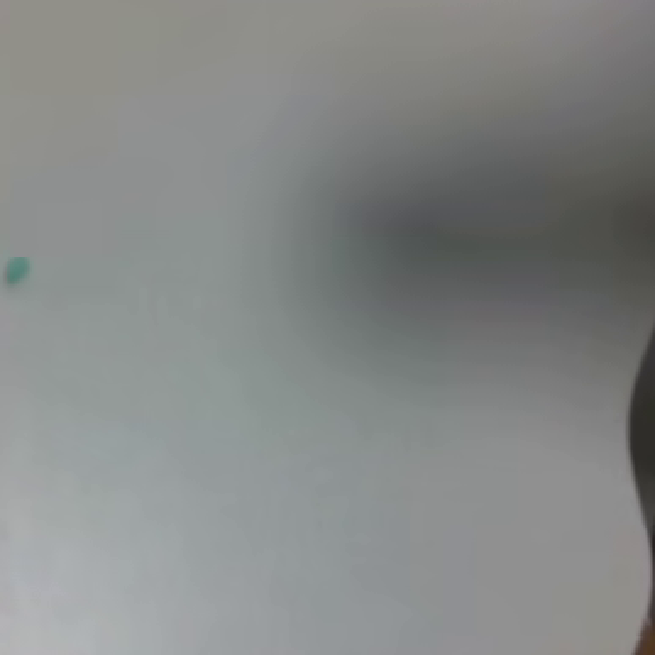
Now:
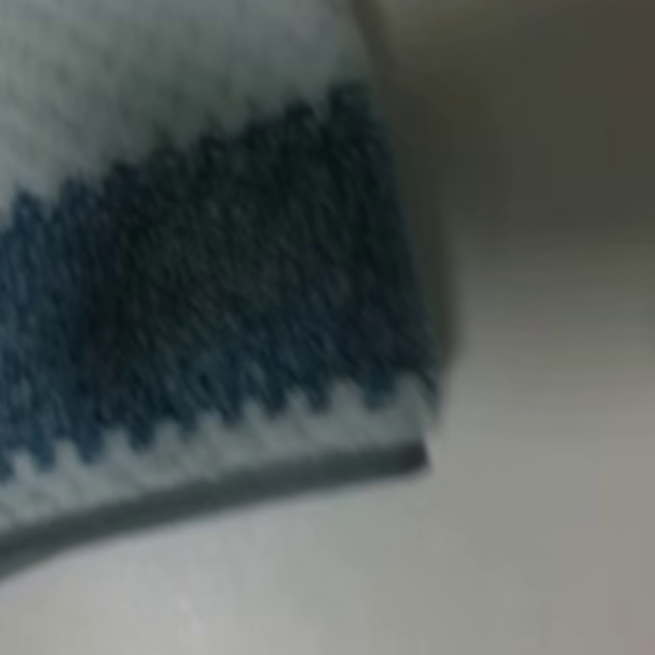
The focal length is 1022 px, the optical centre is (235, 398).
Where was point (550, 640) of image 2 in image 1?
[368, 73]
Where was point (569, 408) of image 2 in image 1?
out of view
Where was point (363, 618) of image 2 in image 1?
[242, 21]
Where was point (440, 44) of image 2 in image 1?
out of view
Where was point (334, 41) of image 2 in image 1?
out of view
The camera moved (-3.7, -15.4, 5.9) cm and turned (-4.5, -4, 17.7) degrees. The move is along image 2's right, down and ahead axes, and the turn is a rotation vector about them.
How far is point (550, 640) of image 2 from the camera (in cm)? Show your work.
In image 1: (368, 73)
Lens distortion: small
Corrected for the turn = (368, 73) rotated by (4.5, 4, -17.7) degrees = (323, -57)
Parallax in y = -57 - 640 = -697 px
Pixels from centre = -57 - 398 = -455 px
Depth = (focal length * move down - pixels from centre * move ahead) / parallax = (1022 * (-15.4) - (-455) * 5.9) / (-697) = (-15738.8 - (-2684.5)) / (-697) = -13054.3 / (-697) = 18.7 cm
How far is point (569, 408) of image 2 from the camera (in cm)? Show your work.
In image 1: out of view, so can't triangulate
Depth: about 17.9 cm
